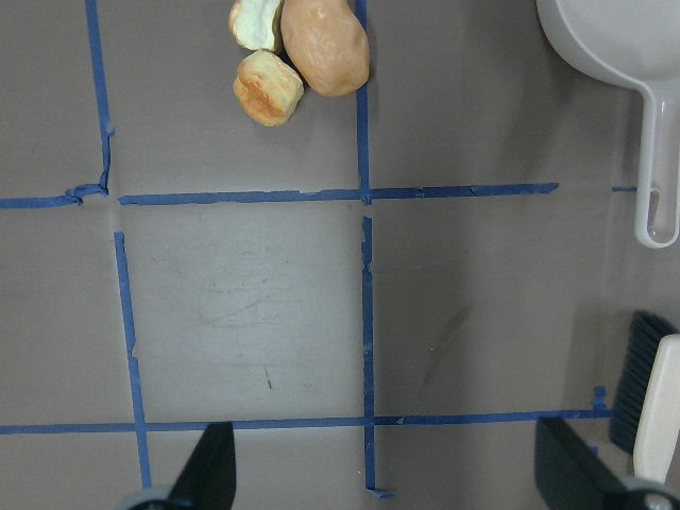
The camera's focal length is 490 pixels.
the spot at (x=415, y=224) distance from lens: 18.7 inches.
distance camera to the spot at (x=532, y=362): 19.9 inches.
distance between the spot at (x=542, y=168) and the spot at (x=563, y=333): 6.6 inches.
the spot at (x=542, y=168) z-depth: 18.4 inches.
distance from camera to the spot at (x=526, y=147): 18.2 inches.
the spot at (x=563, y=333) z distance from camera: 19.7 inches.
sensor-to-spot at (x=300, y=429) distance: 20.4 inches.
